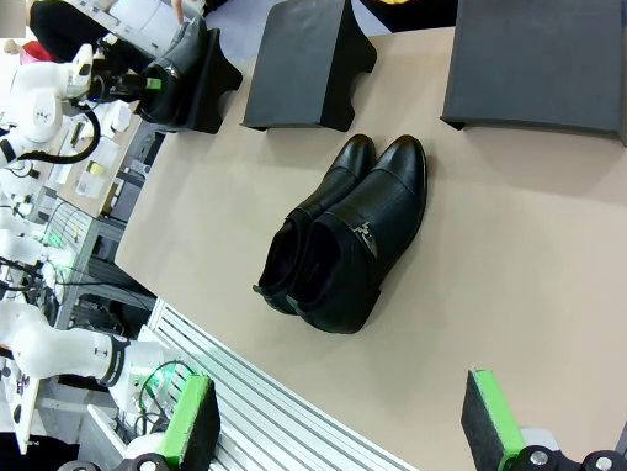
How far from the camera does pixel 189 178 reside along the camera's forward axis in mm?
1008

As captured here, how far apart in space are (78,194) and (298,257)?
6.852 ft

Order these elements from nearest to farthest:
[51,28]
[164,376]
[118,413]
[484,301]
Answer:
[484,301], [164,376], [118,413], [51,28]

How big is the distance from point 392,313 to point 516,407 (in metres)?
0.191

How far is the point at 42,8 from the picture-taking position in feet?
5.513

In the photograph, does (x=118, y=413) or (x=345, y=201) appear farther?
(x=118, y=413)

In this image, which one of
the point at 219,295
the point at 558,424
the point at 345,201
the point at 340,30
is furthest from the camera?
the point at 219,295

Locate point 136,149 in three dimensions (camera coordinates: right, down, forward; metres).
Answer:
(-0.928, -0.455, 2.192)

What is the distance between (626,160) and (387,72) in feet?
1.344

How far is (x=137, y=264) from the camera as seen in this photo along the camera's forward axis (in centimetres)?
105.4

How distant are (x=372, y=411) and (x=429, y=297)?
0.151m

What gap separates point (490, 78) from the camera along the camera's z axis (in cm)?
46.3

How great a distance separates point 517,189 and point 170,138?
96.6 cm

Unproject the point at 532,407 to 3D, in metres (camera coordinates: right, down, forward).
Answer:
(0.215, 0.167, 0.379)

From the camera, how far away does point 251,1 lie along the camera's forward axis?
340.9cm

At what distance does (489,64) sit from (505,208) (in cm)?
16.9

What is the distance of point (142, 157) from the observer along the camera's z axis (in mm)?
2254

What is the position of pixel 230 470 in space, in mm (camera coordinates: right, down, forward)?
(-169, 468, 800)

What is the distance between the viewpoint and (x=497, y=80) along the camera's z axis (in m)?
0.456

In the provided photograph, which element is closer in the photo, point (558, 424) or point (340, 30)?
point (558, 424)

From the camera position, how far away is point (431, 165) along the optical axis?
568 millimetres

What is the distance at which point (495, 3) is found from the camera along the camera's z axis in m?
0.458

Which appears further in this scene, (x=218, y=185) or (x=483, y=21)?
(x=218, y=185)
